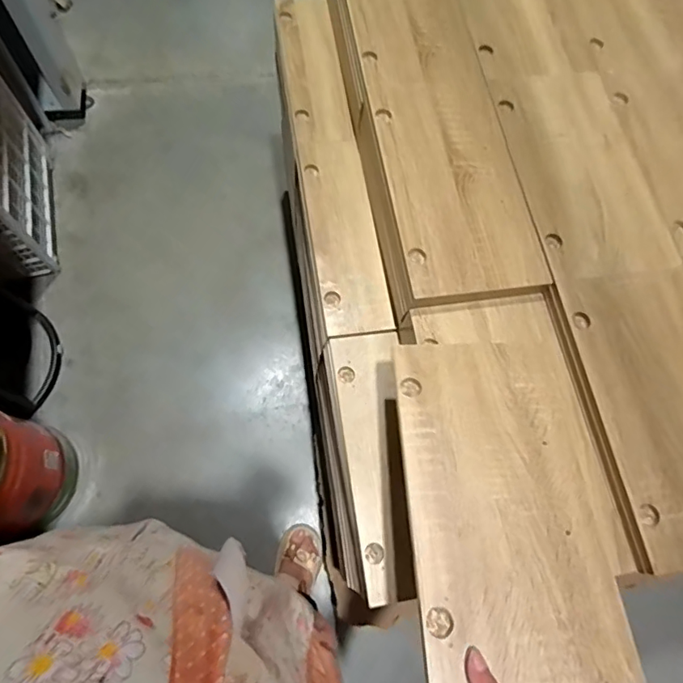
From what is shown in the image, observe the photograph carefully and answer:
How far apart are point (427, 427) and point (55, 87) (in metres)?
1.579

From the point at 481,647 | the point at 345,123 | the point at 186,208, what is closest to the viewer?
the point at 481,647

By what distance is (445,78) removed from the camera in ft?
2.519

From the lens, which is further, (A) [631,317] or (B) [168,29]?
(B) [168,29]

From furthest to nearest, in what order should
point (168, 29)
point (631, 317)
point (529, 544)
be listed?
point (168, 29) > point (631, 317) > point (529, 544)

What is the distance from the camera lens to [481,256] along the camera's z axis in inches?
26.47

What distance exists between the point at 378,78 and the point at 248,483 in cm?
91.9

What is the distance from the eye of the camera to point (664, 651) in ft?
3.996

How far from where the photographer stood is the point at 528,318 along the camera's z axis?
26.71 inches

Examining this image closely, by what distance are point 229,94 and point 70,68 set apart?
0.488 m

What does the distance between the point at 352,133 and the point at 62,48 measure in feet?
3.809

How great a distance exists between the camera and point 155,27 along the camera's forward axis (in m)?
1.826

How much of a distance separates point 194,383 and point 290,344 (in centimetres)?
28.0

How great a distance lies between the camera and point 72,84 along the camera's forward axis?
1.460 m

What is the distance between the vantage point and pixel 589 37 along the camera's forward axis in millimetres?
828

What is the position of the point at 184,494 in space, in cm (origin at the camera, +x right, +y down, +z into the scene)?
(-37.7, 36.5, 119.0)

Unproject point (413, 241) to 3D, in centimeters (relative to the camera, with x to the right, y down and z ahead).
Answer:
(9.9, -13.7, 67.2)

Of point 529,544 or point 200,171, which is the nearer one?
point 529,544

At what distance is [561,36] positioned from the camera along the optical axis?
82.5cm

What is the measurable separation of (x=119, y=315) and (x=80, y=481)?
449 mm

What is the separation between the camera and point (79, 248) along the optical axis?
4.622 feet

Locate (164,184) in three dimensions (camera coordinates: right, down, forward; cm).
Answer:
(-54.1, -48.0, 150.2)

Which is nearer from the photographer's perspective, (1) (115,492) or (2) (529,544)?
(2) (529,544)
